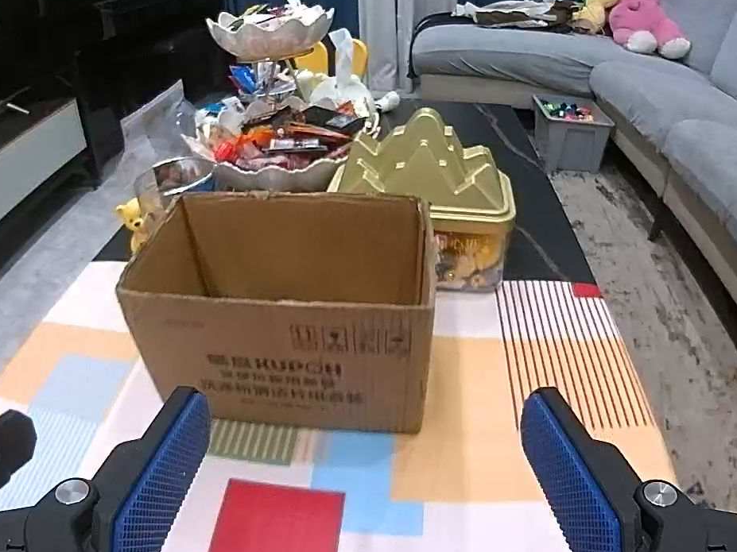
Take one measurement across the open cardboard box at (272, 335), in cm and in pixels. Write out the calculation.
True span ≈ 20.5 cm
Edges: (267, 422), (282, 194)
Apparent span = sqrt((282 - 267)^2 + (422 - 194)^2) = 228 px
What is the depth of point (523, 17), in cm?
195.8
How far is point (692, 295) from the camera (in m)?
1.127
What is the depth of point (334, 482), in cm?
36.6
